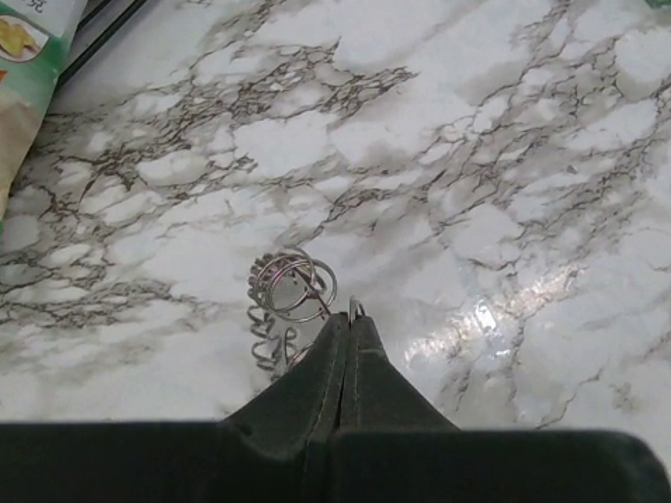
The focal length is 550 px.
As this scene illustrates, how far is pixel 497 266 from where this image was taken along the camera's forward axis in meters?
0.313

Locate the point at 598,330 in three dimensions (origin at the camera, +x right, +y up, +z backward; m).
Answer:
(0.149, -0.045, -0.300)

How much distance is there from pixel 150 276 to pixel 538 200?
23.1 cm

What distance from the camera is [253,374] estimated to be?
0.290 meters

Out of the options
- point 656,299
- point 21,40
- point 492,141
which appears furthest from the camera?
point 492,141

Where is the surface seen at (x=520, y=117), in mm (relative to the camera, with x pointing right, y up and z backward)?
(120, 87, -352)

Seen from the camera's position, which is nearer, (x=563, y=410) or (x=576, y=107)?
(x=563, y=410)

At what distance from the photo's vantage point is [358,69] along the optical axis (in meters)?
0.363

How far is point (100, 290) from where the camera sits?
306 mm

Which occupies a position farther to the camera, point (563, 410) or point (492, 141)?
point (492, 141)

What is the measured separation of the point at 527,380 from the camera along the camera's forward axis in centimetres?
29.0

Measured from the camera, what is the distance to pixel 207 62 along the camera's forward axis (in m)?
0.362

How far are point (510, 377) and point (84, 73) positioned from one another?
0.317m

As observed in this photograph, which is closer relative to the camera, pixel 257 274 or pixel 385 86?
pixel 257 274

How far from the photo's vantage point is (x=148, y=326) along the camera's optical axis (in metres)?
0.299

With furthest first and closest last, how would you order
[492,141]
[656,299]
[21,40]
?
[492,141]
[656,299]
[21,40]

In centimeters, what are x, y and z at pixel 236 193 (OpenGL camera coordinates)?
(-5.8, 3.4, -32.9)

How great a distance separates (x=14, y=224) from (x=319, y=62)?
0.676 ft

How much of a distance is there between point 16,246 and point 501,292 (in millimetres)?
272

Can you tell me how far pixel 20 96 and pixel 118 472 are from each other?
30.3 centimetres

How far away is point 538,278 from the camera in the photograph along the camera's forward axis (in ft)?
1.021

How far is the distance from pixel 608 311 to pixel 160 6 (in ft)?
1.138

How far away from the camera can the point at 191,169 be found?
33.4cm
